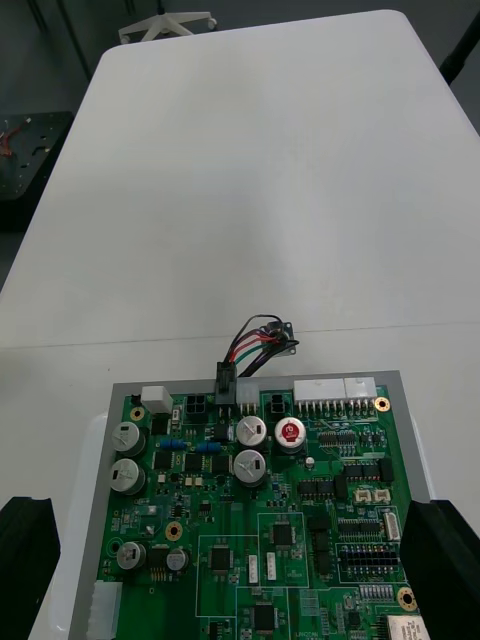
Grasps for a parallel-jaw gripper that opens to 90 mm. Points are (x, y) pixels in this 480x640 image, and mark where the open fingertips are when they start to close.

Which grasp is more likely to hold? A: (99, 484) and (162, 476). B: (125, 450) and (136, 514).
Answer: A

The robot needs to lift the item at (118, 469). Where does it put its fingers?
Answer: [[106, 485], [154, 468]]

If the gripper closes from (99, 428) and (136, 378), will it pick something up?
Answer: No

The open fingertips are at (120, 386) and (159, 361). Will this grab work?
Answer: No

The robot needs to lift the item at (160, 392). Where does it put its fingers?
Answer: [[151, 432], [178, 382]]

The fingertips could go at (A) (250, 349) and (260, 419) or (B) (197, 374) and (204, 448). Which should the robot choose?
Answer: B

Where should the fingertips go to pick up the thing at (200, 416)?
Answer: [[198, 372], [201, 451]]

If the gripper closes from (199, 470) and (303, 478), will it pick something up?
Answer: Yes

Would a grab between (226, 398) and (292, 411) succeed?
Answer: No

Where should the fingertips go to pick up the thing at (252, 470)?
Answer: [[252, 411], [252, 498]]

